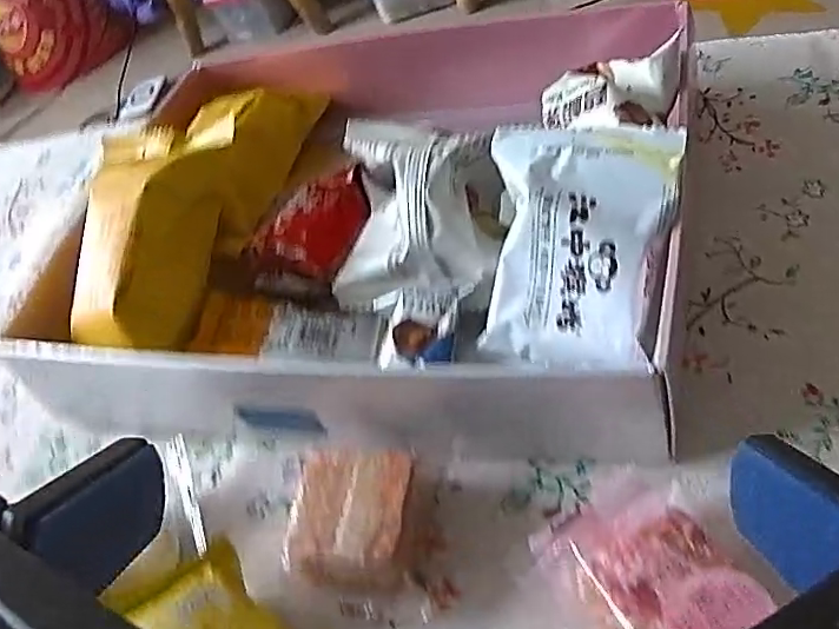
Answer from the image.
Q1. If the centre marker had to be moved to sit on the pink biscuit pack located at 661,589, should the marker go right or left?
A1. Right

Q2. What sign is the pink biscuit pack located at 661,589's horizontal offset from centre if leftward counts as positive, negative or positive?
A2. Negative

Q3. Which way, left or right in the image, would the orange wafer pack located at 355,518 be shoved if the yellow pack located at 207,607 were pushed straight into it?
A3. Right

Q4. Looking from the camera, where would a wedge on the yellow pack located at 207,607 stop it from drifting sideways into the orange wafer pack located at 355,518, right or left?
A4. Right

